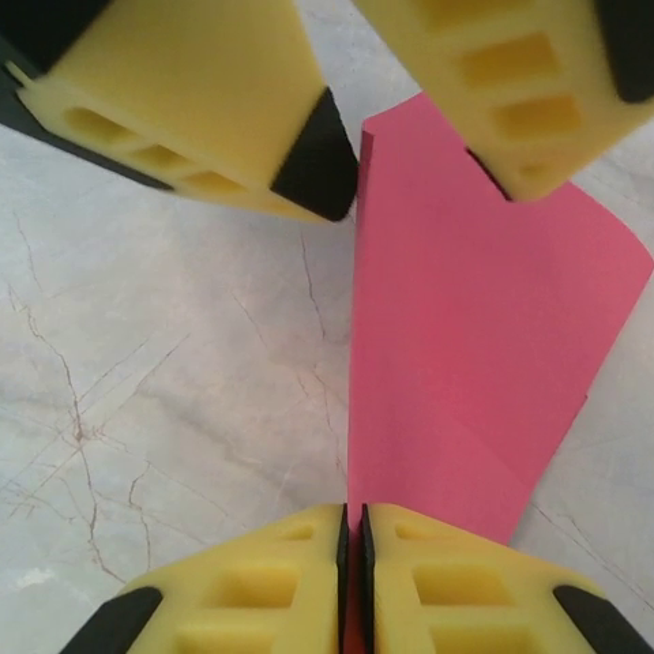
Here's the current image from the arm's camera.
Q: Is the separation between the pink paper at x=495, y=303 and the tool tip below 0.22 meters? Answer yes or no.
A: Yes
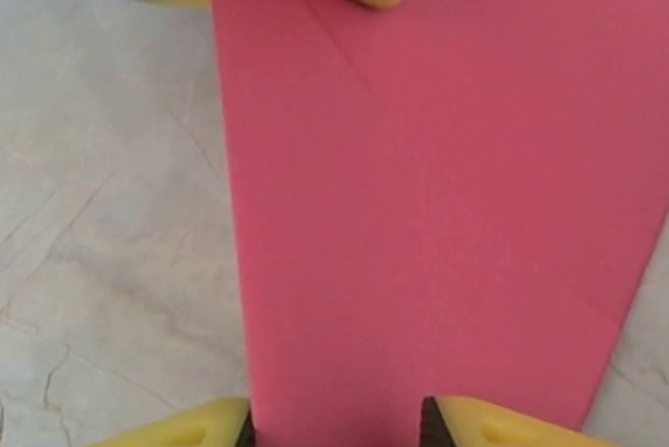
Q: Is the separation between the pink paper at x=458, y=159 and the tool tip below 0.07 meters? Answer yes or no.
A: Yes
